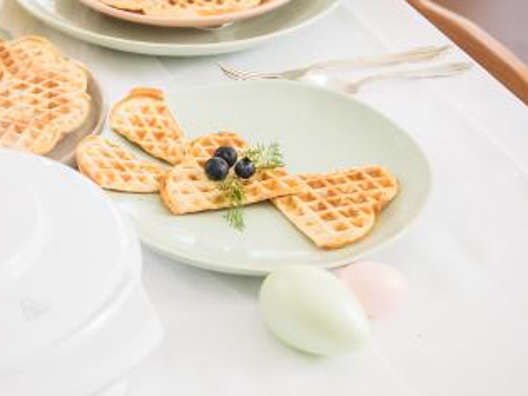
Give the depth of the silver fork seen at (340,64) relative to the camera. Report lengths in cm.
Its depth is about 97.8 cm.
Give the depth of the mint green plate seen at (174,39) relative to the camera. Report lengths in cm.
Its depth is about 100.6 cm.
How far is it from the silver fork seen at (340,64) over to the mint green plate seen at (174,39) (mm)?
Looks like 121 mm.
